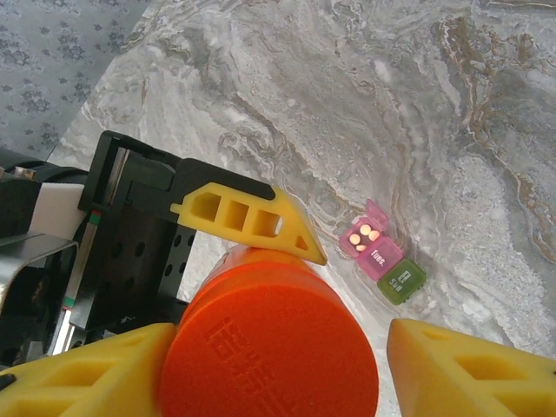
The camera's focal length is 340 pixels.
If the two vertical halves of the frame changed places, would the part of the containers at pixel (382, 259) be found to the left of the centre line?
yes
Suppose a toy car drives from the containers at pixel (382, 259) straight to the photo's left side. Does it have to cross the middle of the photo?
yes
